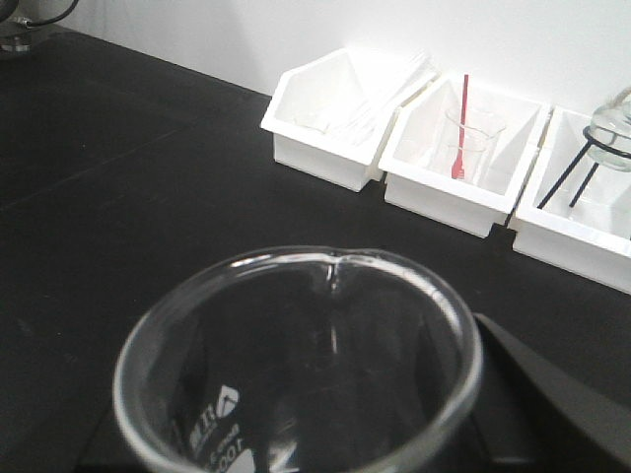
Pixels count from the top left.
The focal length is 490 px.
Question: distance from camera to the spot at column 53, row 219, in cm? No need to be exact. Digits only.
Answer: 50

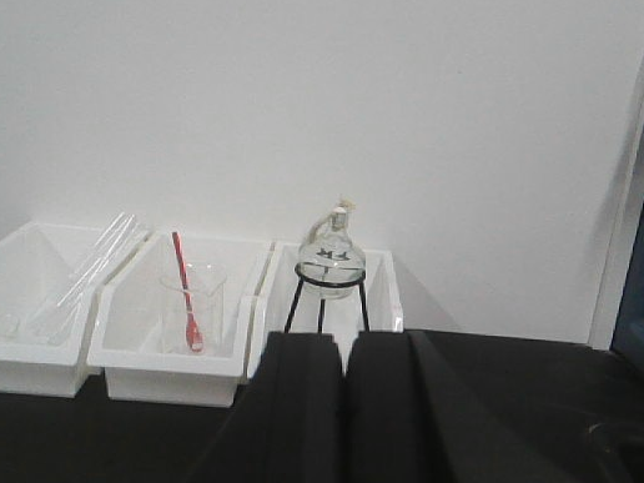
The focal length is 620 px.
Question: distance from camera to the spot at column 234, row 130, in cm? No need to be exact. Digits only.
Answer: 77

